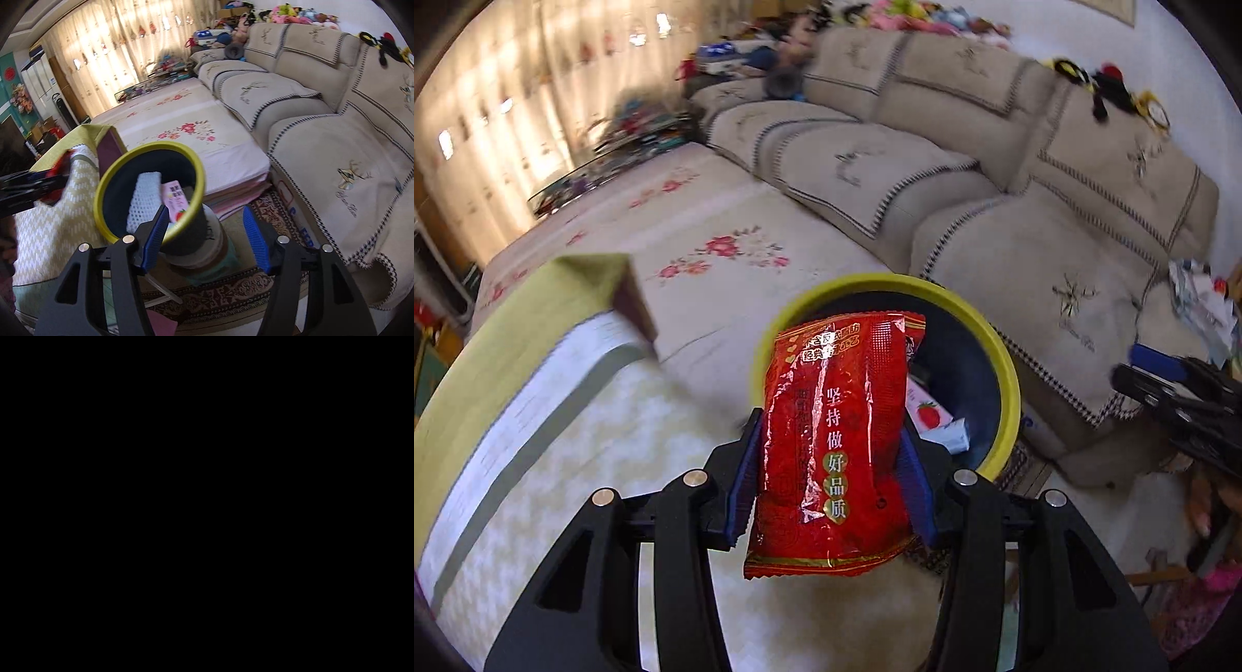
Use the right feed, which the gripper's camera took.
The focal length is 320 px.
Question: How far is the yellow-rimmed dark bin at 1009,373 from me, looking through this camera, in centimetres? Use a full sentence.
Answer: The yellow-rimmed dark bin at 1009,373 lies at roughly 25.6cm from the camera.

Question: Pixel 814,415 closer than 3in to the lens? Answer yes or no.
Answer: No.

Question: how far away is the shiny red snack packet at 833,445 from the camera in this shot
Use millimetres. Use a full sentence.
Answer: The shiny red snack packet at 833,445 lies at roughly 96mm from the camera.

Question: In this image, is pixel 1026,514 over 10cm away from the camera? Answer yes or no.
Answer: No.

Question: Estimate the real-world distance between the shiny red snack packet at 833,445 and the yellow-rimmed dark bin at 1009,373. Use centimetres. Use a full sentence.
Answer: distance from the shiny red snack packet at 833,445 to the yellow-rimmed dark bin at 1009,373 is roughly 23.0cm

